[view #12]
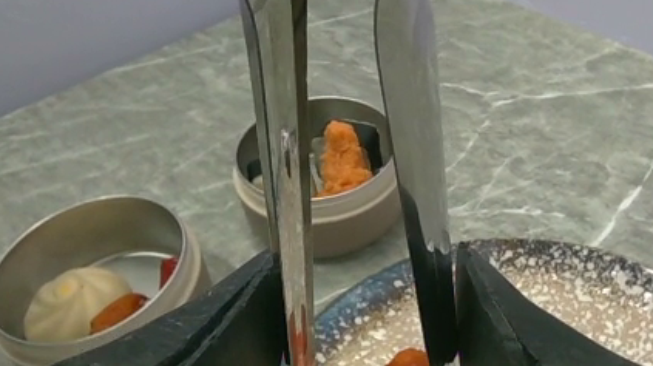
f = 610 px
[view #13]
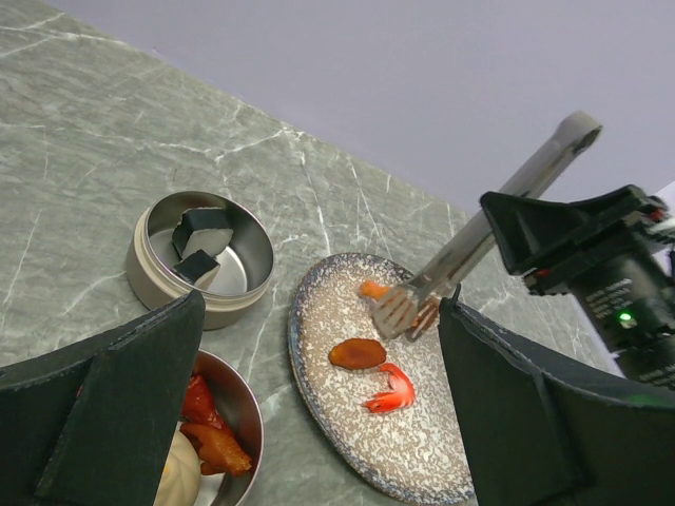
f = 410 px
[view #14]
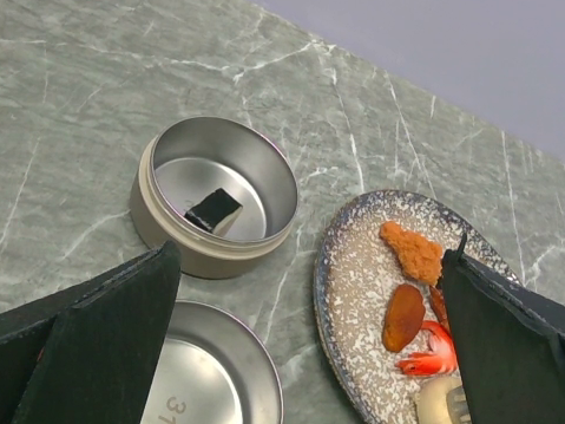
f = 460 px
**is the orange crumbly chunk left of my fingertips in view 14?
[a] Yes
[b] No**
b

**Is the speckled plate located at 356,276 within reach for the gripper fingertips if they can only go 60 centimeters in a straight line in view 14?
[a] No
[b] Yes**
b

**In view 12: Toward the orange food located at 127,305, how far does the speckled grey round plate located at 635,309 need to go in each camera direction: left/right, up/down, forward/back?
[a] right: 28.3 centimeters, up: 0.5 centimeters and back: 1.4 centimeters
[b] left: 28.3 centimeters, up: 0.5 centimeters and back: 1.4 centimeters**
b

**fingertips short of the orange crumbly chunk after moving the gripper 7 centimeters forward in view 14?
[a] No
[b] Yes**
b

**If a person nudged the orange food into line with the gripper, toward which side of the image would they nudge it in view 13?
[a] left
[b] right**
a

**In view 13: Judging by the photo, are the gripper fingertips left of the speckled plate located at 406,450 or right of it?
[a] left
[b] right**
a

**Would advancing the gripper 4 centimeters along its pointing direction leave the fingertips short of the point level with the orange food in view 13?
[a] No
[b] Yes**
b

